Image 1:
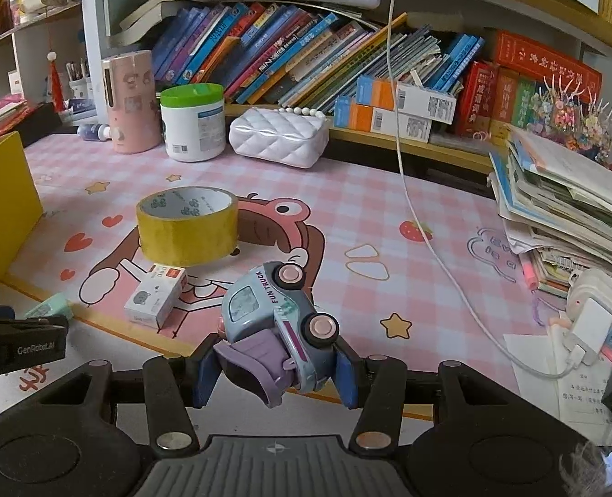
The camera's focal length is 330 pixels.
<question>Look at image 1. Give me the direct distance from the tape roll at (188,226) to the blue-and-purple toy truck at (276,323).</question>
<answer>162 mm</answer>
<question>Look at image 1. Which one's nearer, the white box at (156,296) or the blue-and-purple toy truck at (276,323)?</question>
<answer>The blue-and-purple toy truck</answer>
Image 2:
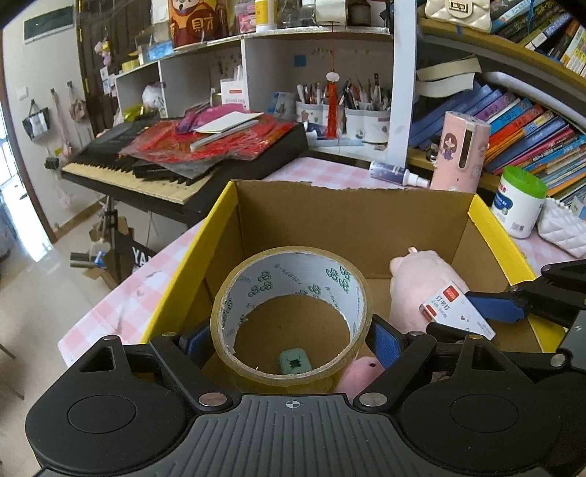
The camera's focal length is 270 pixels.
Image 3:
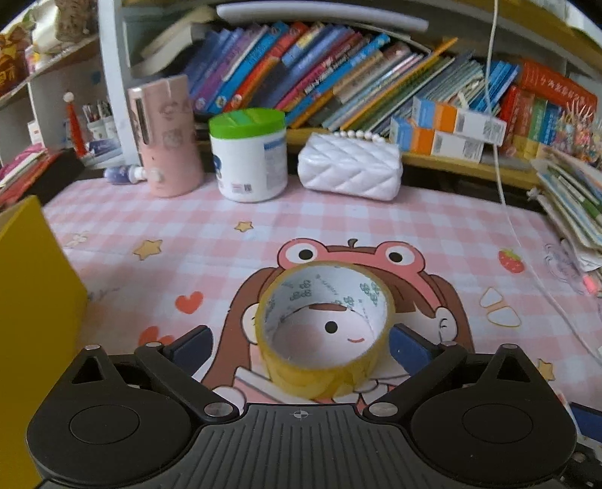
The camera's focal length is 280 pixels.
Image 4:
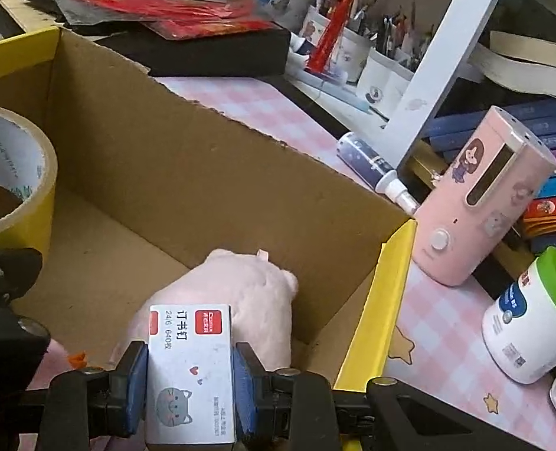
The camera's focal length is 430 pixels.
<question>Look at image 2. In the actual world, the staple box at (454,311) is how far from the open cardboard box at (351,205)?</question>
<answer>131 mm</answer>
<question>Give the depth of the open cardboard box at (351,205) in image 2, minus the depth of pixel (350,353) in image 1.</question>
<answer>130 mm</answer>
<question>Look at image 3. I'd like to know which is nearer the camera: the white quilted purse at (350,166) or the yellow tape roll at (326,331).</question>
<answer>The yellow tape roll</answer>
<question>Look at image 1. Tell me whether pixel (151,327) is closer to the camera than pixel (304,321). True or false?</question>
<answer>False</answer>
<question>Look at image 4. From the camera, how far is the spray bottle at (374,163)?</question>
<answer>483 mm</answer>
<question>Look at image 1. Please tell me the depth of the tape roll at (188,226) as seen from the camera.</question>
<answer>257 mm</answer>
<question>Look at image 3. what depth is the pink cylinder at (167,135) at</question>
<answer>304 mm</answer>
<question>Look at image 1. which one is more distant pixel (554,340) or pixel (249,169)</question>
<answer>Pixel (249,169)</answer>
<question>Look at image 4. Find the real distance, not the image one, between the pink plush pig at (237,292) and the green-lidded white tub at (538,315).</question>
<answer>290 mm</answer>
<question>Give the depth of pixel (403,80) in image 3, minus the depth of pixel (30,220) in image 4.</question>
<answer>217 mm</answer>
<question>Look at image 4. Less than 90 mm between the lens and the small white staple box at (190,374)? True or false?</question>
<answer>False</answer>
